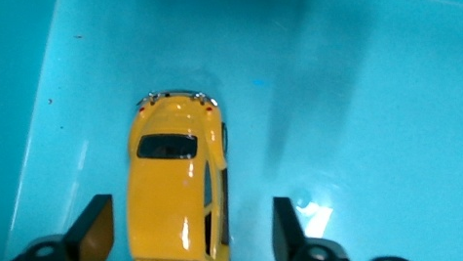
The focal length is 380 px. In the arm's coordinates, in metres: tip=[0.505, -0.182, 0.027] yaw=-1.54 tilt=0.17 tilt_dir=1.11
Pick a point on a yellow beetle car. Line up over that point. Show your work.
Yellow beetle car: at (176, 195)
Going straight down, the gripper lands at: (194, 213)
Gap right in the picture ≈ -0.006 m
Gap up in the picture ≈ 0.010 m
Picture right, in the arm's axes = (cos(yaw), sin(yaw)) = (cos(-1.54), sin(-1.54)) = (0.031, -1.000)
Picture up, in the arm's axes = (-sin(yaw), cos(yaw)) = (1.000, 0.031)
Move = gap right * picture right + gap up * picture up = -0.006 * (0.031, -1.000) + 0.010 * (1.000, 0.031) = (0.010, 0.006) m
New position = tip + move = (0.505, -0.182) + (0.010, 0.006) = (0.515, -0.176) m
Length of the move = sqrt(0.010^2 + 0.006^2) = 0.012 m
Lined up before moving (within 0.02 m)? 0.012 < 0.02, so yes
